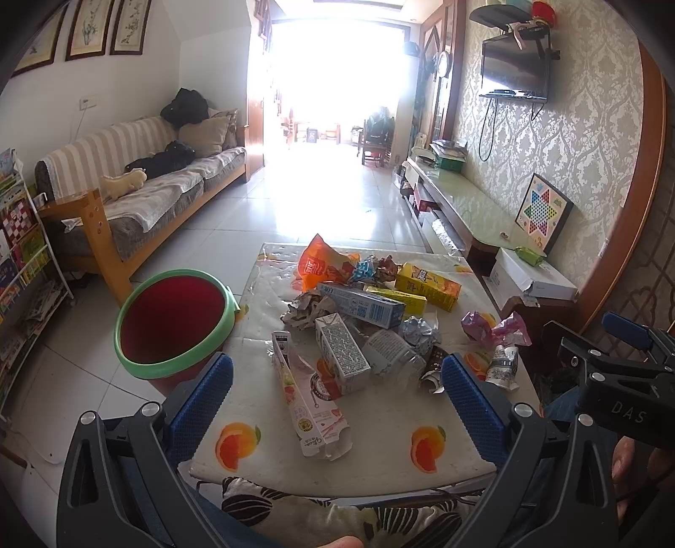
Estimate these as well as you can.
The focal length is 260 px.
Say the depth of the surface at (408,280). Its depth is about 50.8 cm.
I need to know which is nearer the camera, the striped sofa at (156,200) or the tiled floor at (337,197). The striped sofa is nearer the lens.
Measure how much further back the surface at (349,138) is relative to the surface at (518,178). Estimated 336.0 cm.
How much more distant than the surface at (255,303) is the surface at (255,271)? Roughly 7.5 cm.
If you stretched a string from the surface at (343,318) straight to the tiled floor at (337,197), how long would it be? They're about 189.6 cm apart.
